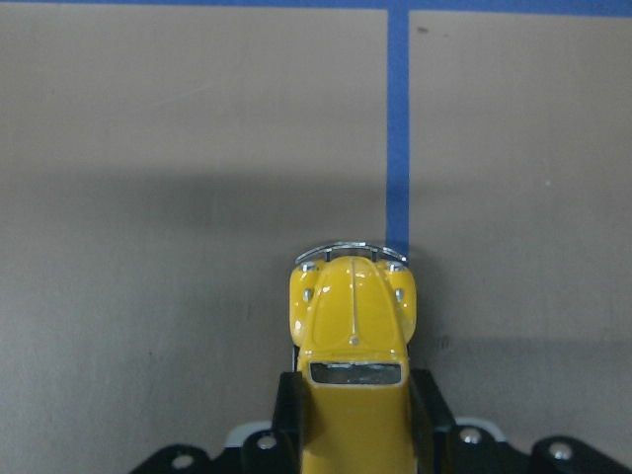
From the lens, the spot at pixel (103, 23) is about 21.6 centimetres away.
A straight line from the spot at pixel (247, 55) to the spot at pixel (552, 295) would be 17.5 centimetres long.
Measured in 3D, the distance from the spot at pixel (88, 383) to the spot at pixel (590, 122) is 25.2 centimetres.
